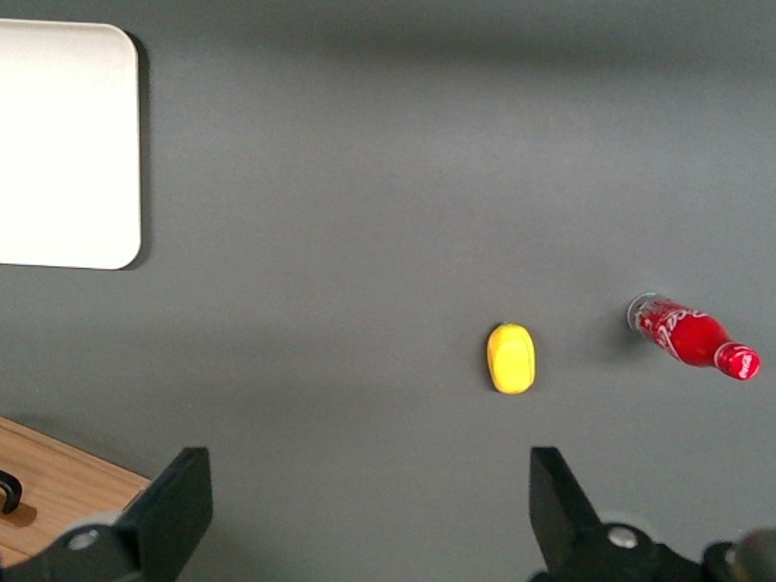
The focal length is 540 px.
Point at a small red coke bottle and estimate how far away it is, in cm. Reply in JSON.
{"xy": [690, 334], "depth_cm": 49.6}
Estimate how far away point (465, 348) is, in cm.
62.8
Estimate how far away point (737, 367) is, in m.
0.441
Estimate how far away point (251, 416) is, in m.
0.643
